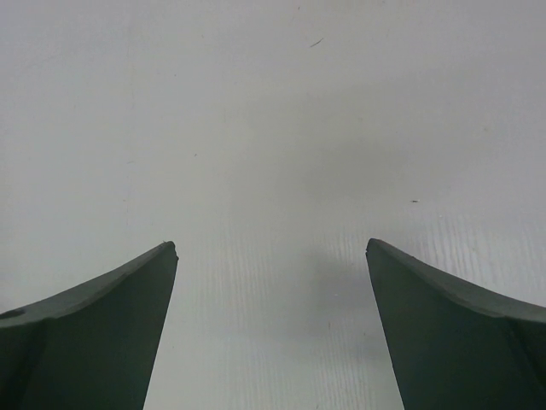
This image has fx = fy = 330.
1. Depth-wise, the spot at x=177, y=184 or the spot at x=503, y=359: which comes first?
spot at x=503, y=359
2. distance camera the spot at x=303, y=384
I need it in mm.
275
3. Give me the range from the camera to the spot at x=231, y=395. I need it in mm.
293
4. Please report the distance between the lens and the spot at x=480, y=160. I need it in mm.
252
